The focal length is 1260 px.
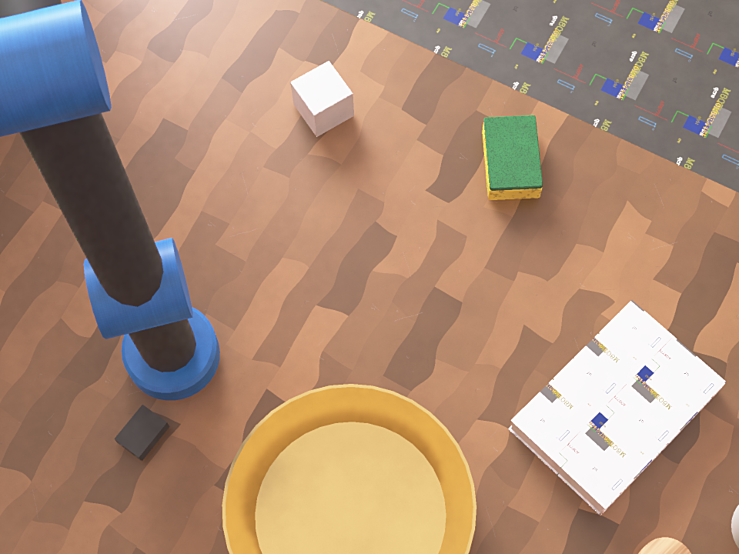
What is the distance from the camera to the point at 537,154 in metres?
1.346

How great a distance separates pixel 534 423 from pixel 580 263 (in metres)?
0.195

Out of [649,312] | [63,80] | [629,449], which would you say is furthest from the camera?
[649,312]

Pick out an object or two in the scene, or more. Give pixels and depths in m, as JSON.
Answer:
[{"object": "cube", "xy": [322, 98], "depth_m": 1.354}, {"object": "sponge", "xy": [512, 158], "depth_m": 1.345}]

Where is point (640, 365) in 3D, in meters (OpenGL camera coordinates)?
(0.269, -0.088, -1.253)

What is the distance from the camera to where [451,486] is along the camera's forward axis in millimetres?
1225

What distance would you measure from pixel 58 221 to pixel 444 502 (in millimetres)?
509

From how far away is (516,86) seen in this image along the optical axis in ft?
8.164

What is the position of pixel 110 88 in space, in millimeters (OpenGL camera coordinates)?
(-291, 211, -1420)

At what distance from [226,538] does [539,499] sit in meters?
0.306

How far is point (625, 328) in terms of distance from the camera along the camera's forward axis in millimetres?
1268

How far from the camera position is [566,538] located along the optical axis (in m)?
1.222

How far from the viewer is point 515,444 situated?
125.8cm

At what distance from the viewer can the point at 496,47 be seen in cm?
252.3

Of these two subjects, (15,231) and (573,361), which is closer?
(573,361)

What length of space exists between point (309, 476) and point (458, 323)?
0.725 ft

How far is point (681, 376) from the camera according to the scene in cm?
124.8

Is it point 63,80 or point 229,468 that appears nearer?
point 63,80
